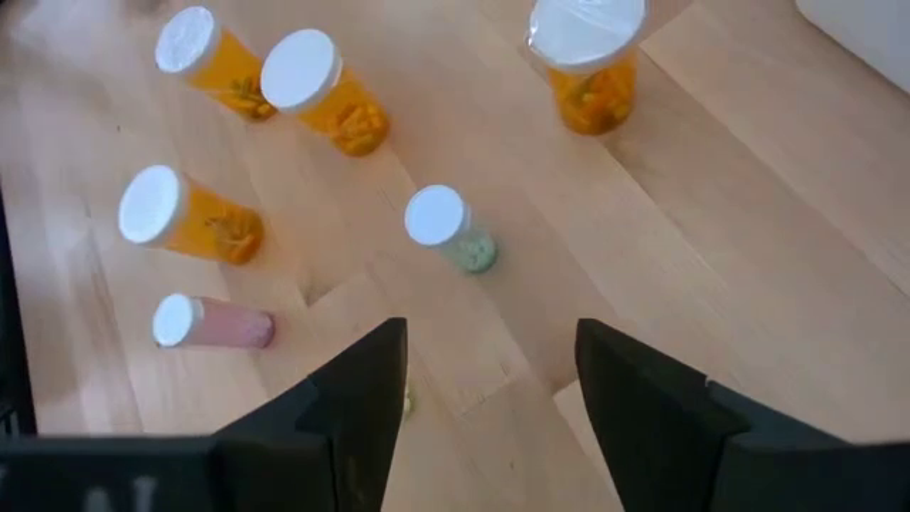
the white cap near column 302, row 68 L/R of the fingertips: left
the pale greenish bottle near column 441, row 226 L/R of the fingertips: left
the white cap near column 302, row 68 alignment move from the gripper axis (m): left: 0.09, up: 0.06
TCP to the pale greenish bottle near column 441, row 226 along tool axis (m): 0.08
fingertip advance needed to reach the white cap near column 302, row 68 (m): 0.15
